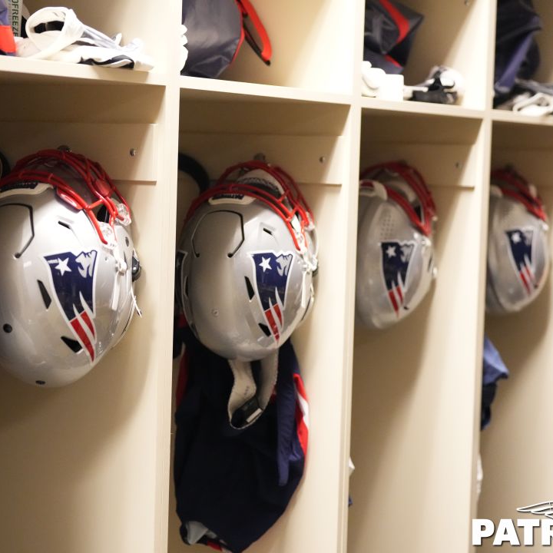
If I drew a straight line from the white football helmet at (51, 268) to the hanging garment at (237, 445), how long would it be? Answer: ~0.64 m
Pick the farther one: the white football helmet at (51, 268) or the hanging garment at (237, 445). Answer: The hanging garment is the more distant one.
